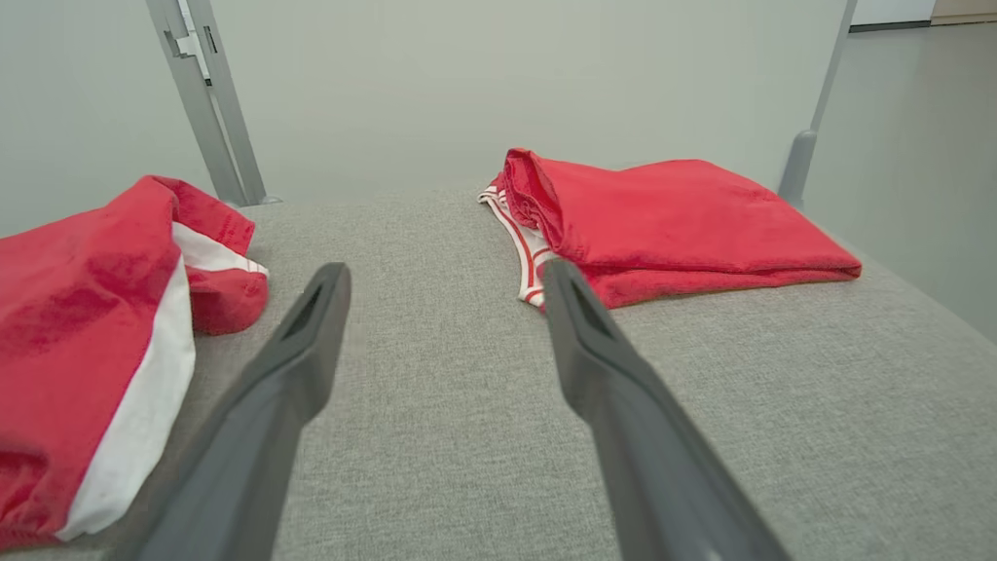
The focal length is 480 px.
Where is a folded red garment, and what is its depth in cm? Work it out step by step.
Position in the image: (661, 223)
Endpoints: (520, 225), (840, 246)
Apparent size = √((840 − 520)² + (246 − 225)²) = 321 px
Real size ≈ 21.0 cm
Distance = focal length × real size / apparent size = 480 × 21.0 / 321 = 31.4 cm
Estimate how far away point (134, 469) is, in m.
0.19
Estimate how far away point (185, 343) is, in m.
0.23
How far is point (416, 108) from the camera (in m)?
0.74
